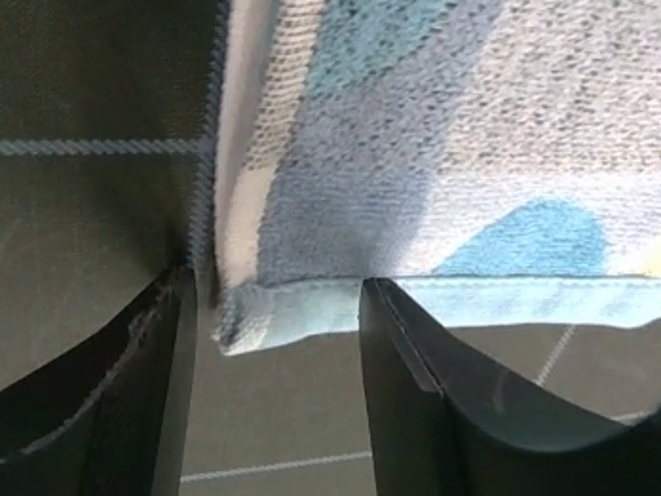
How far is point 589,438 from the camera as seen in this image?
74mm

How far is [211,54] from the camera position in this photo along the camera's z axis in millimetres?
118

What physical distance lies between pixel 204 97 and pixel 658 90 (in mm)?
87

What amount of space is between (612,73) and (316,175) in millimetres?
59

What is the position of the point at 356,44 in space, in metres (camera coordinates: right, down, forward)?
(0.004, -0.033, 0.118)

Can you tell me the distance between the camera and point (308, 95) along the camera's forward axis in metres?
0.123

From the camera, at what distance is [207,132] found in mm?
127

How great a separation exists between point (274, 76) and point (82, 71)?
0.098ft

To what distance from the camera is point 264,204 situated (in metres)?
0.134

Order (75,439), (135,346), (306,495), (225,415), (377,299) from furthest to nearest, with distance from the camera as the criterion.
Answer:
(306,495), (225,415), (377,299), (135,346), (75,439)

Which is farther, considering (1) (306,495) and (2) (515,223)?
(1) (306,495)

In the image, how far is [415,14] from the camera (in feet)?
0.386

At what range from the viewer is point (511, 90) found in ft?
0.439

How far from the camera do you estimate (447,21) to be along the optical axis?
0.396 ft

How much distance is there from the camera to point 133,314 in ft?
0.387

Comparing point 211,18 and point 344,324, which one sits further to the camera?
point 344,324

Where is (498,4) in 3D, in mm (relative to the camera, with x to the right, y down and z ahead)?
(27, -40, 121)

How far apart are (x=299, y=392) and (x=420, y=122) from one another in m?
0.084

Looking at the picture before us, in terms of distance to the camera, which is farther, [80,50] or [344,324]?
[344,324]

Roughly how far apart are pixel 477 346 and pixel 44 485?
0.498 feet

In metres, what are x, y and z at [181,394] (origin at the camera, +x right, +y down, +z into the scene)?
(-0.026, 0.026, 0.131)

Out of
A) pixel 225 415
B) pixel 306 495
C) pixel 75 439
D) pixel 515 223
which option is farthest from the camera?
pixel 306 495

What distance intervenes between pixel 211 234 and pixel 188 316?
0.016 metres
